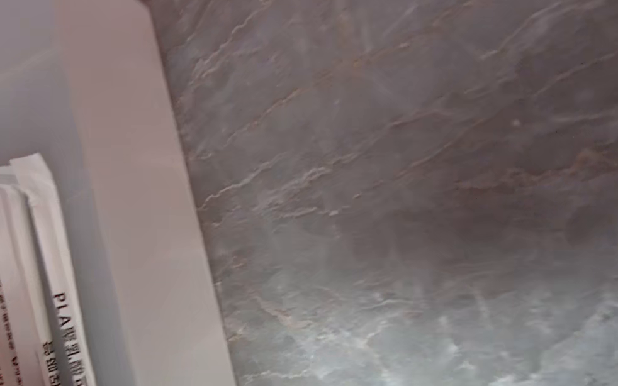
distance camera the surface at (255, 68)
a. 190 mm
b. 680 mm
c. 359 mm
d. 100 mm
a. 190 mm

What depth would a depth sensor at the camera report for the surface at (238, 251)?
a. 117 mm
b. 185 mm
b. 185 mm

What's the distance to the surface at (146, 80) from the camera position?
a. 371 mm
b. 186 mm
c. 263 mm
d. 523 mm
b. 186 mm

